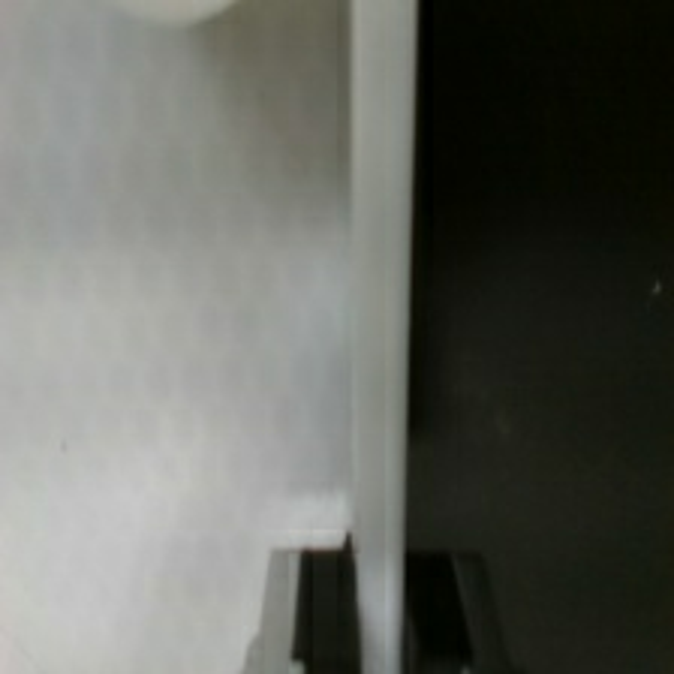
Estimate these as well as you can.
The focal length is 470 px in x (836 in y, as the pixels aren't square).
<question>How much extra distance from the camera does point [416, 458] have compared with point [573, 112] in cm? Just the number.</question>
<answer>2.2</answer>
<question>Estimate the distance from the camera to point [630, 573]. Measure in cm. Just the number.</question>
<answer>10.8</answer>
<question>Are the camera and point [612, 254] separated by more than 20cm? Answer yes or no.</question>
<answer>no</answer>
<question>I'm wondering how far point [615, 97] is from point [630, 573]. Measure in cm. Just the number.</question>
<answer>6.2</answer>
